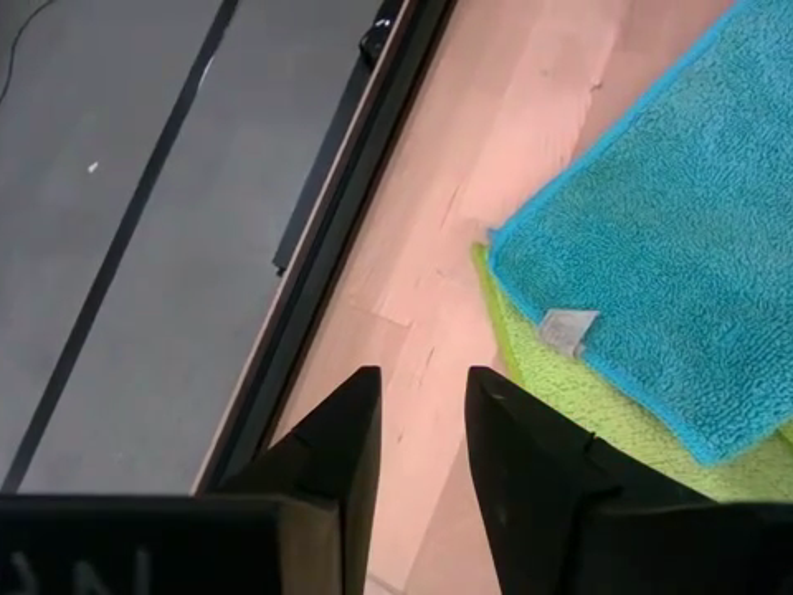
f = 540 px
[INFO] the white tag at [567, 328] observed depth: 24cm
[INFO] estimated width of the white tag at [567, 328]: 2cm
